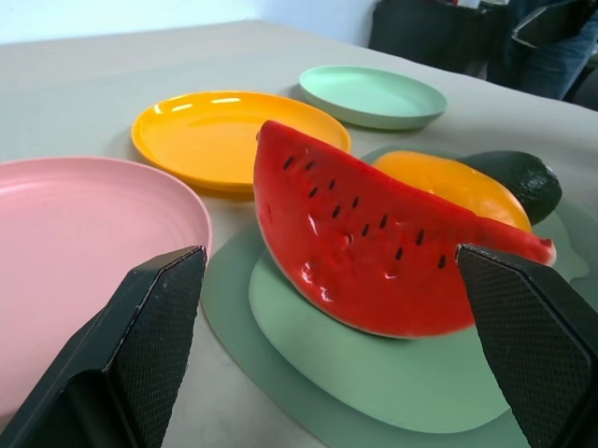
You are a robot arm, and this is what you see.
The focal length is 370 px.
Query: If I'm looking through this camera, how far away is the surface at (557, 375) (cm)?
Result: 6.3 centimeters
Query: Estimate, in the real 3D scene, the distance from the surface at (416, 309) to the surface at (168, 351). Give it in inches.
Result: 4.1 inches
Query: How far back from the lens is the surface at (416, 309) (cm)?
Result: 14.9 centimeters
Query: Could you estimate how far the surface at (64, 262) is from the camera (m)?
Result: 0.207 meters
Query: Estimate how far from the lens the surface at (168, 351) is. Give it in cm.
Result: 7.6 centimeters
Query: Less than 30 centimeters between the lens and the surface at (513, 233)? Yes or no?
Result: yes
